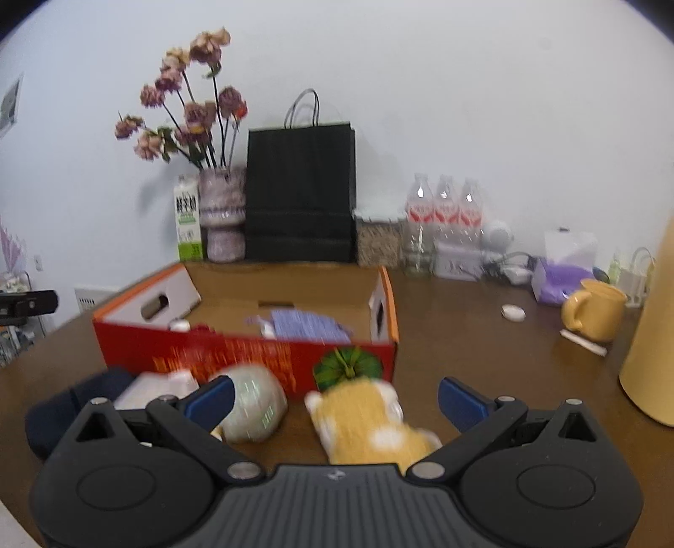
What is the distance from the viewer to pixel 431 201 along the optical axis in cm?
70.9

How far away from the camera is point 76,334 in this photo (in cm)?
39.2

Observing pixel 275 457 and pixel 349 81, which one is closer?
pixel 275 457

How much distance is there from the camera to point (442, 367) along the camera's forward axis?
13.68 inches

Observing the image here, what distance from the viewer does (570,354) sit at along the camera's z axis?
35.6 cm

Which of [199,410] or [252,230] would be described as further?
[252,230]

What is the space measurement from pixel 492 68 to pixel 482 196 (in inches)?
14.56

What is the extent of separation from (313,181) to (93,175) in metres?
0.943

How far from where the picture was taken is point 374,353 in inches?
10.14

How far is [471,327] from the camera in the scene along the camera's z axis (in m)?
0.441

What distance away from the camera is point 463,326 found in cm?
44.4

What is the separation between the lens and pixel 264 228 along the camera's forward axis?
0.724 metres

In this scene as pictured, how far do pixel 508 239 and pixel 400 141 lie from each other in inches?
14.20

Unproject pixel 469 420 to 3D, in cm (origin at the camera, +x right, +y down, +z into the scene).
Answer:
(4.8, 4.2, 10.1)

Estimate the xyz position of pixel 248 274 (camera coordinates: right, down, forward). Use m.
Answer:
(-0.144, -0.048, 0.489)

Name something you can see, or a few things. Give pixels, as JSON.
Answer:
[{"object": "yellow plush toy", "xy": [371, 422]}]

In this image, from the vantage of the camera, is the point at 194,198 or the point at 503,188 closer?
the point at 503,188

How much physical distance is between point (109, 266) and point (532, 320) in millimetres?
1356
